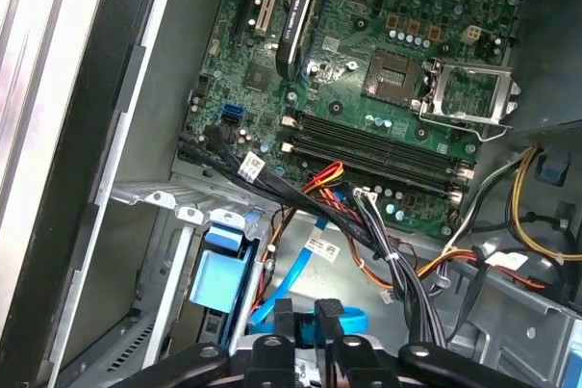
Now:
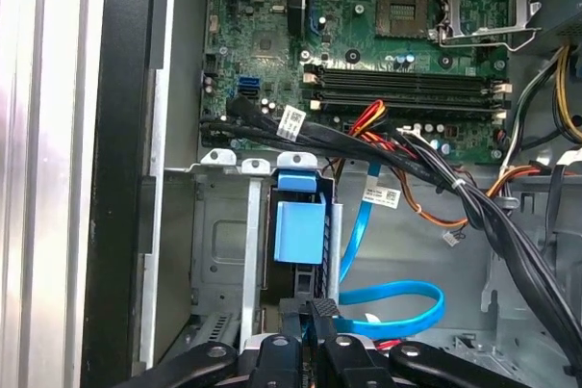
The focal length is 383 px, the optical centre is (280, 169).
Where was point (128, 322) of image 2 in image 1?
[45, 326]
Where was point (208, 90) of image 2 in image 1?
[193, 108]
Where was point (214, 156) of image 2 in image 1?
[156, 197]
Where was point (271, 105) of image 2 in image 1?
[248, 136]
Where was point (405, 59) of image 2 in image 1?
[383, 122]
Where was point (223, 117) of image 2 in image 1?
[201, 137]
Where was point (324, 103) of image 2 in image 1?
[294, 149]
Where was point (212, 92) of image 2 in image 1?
[197, 111]
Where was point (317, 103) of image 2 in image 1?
[289, 147]
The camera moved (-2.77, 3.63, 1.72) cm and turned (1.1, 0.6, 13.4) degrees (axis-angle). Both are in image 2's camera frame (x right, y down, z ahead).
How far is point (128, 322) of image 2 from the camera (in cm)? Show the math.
In image 1: (45, 326)
Lens distortion: small
With the camera's turn undone = (45, 326) rotated by (-1.1, -0.6, -13.4) degrees = (82, 387)
Parallax in y = 387 − 322 = 65 px
Pixels from centre = 387 − 169 = 218 px
Depth = (focal length × move down − pixels from centre × move ahead) ÷ parallax = (383 × 3.63 − 218 × 1.72) ÷ 65 = (1390.29 − 374.96) ÷ 65 = 1015.33 ÷ 65 = 15.6 cm
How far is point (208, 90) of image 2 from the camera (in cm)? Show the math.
In image 1: (193, 108)
Lens distortion: small
With the camera's turn undone = (193, 108) rotated by (-1.1, -0.6, -13.4) degrees = (178, 138)
Parallax in y = 138 − 90 = 48 px
Pixels from centre = 138 − 169 = -31 px
Depth = (focal length × move down − pixels from centre × move ahead) ÷ parallax = (383 × 3.63 − (-31) × 1.72) ÷ 48 = (1390.29 − (-53.32)) ÷ 48 = 1443.61 ÷ 48 = 30.1 cm
